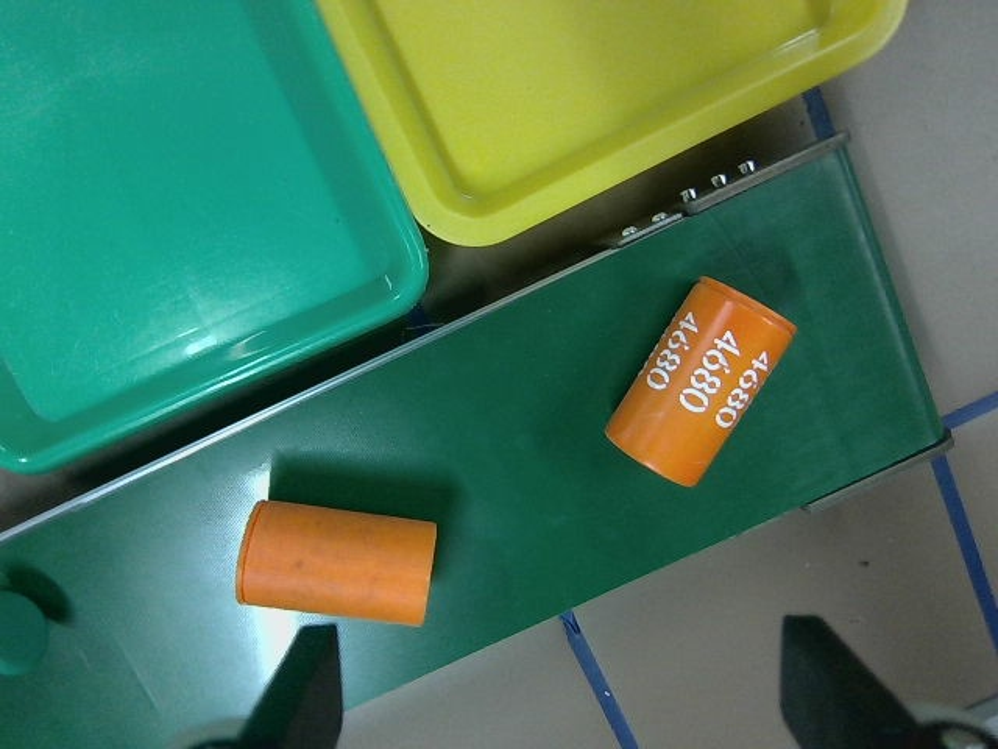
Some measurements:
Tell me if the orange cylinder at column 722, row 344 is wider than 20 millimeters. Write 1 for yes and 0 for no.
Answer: 1
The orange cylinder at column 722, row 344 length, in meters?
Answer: 0.082
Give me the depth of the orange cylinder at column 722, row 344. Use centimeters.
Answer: 30.3
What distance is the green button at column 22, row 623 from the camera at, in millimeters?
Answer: 333
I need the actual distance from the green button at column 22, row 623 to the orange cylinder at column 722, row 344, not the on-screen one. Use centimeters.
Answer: 34.0
